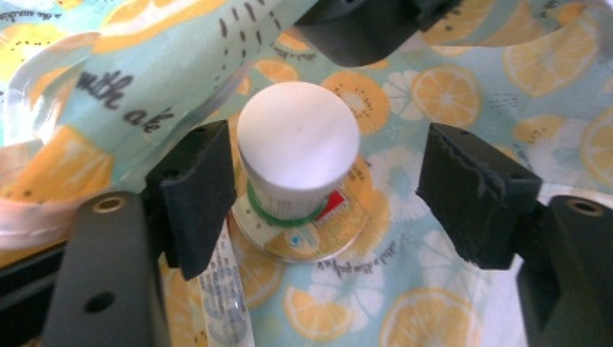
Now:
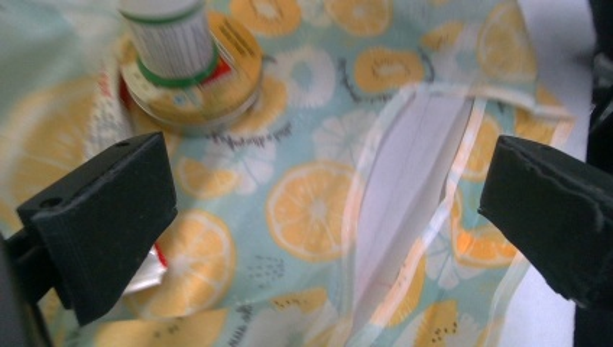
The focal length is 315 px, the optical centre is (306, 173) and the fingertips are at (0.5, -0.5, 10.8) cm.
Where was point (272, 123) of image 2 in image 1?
[378, 245]
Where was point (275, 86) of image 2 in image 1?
[377, 200]
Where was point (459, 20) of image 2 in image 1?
[559, 116]
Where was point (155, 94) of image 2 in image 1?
[270, 235]
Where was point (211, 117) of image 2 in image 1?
[325, 254]
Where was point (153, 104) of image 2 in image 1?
[269, 246]
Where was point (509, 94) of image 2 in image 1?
out of view
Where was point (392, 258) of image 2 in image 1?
out of view
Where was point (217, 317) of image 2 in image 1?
out of view
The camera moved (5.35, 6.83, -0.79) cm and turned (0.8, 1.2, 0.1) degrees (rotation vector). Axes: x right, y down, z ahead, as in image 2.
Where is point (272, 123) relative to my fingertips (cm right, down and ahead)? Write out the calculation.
Match in image 1: (378, 245)
Lens distortion: small
Corrected for the turn = (378, 245) rotated by (-0.8, -1.2, -0.1) degrees = (371, 249)
Shift in y = 249 − 123 = 126 px
Pixels from centre = 249 − 173 = 76 px
Depth = (focal length × move down − pixels from centre × move ahead) / shift = (315 × 6.83 − 76 × (-0.79)) / 126 = (2151.45 − (-60.04)) / 126 = 2211.49 / 126 = 17.6 cm
Right of the camera = (x − centre x) × depth / focal length = (272 − 306) × 17.6 / 315 = -1.9 cm
Down from the camera = (y − centre y) × depth / focal length = (123 − 173) × 17.6 / 315 = -2.8 cm
From the fingertips = (right, down, depth) − fingertips = (-1.9, -2.8, 17.6) − (0.5, -0.5, 10.8) = (-2.4, -2.3, 6.8) cm
Between the fingers? no
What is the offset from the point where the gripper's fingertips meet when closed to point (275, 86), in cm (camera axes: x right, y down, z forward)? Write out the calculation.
Match in image 1: (377, 200)
Lens distortion: small
Corrected for the turn = (377, 200) rotated by (-0.8, -1.2, -0.1) degrees = (370, 204)
Shift in y = 204 − 86 = 118 px
Pixels from centre = 204 − 173 = 31 px
Depth = (focal length × move down − pixels from centre × move ahead) / shift = (315 × 6.83 − 31 × (-0.79)) / 118 = (2151.45 − (-24.49)) / 118 = 2175.94 / 118 = 18.4 cm
Right of the camera = (x − centre x) × depth / focal length = (275 − 306) × 18.4 / 315 = -1.8 cm
Down from the camera = (y − centre y) × depth / focal length = (86 − 173) × 18.4 / 315 = -5.1 cm
From the fingertips = (right, down, depth) − fingertips = (-1.8, -5.1, 18.4) − (0.5, -0.5, 10.8) = (-2.3, -4.6, 7.6) cm
Between the fingers? no
